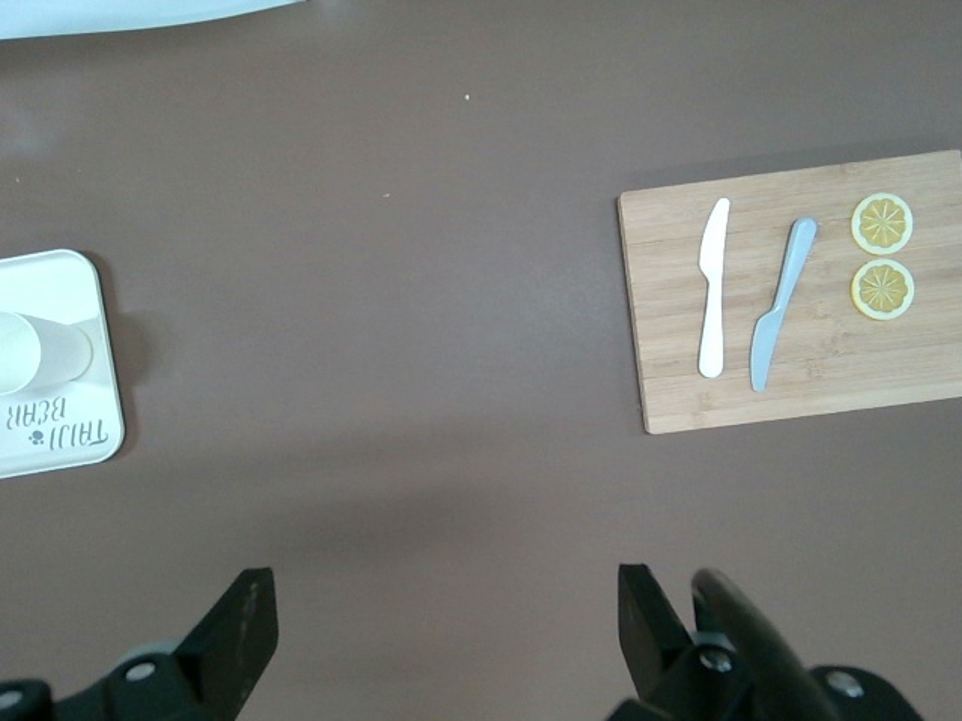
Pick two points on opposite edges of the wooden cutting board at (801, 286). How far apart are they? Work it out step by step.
Actual size ≈ 23.9 cm
Endpoints: (787, 172), (817, 415)
Size in pixels = √((817 - 787)² + (415 - 172)²) = 245 px
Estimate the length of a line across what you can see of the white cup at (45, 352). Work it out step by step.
Actual size ≈ 6.2 cm
Endpoints: (45, 320), (45, 386)
Size in pixels = 386 - 320 = 66 px
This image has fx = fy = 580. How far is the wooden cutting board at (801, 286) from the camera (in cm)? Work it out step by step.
Distance = focal length × actual size / size in pixels = 580 × 23.9 / 245 = 56.6 cm
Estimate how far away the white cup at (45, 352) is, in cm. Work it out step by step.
Distance = focal length × actual size / size in pixels = 580 × 6.2 / 66 = 54.5 cm
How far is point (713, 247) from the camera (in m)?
0.565
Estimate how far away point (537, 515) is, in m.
0.587
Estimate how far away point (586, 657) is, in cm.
58.8
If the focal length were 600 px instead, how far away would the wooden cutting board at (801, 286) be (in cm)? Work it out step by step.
Distance = focal length × actual size / size in pixels = 600 × 23.9 / 245 = 58.5 cm
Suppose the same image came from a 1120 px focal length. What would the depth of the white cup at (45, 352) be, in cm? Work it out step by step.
Distance = focal length × actual size / size in pixels = 1120 × 6.2 / 66 = 105.2 cm
